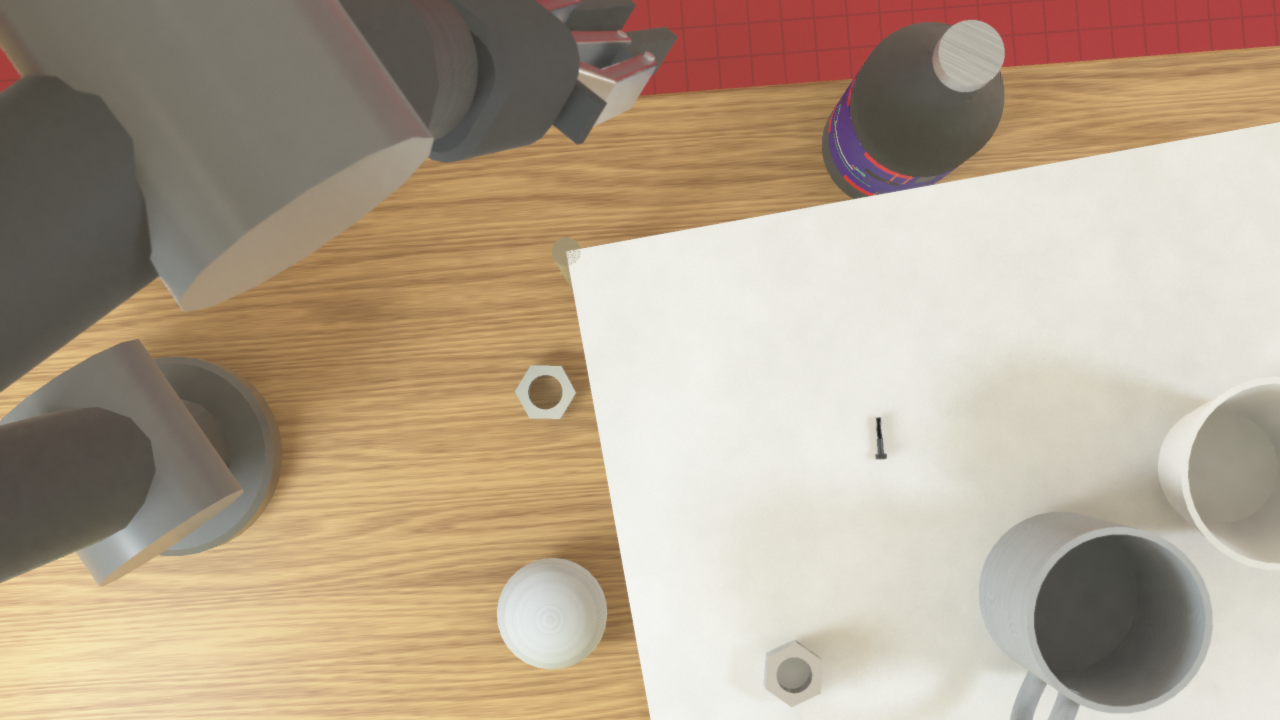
[request] Estimate the camera's range to the nut at [526, 397]. [centimetres]
[reply] 111.5 cm.
[request] Tell me how far it is between the bolt at [879, 441] and the nut at [526, 397]. [centimetres]
[reply] 31.3 cm.
[request] What's the depth to the bottle at [916, 108] in centimetres?
[reply] 90.7 cm.
[request] Please tell me the depth of the point at [17, 307] as seen from the camera. [centimetres]
[reply] 51.4 cm.
[request] From the camera's point of view, is the cup at [1230, 471] more than 200 cm away? Return a boolean.
[reply] False
[request] Is the point at [521, 645] nearer the camera than the bolt at [879, 441], or is it the reverse?
[reply] The bolt at [879, 441].
[request] From this vantage point, how far off is the point at [756, 331] in centimetres?
[reply] 86.4 cm.
[request] Not the pixel distance, the real one: how far is the point at [557, 588] from the cup at [1230, 471] in centimetres?
[reply] 39.4 cm.
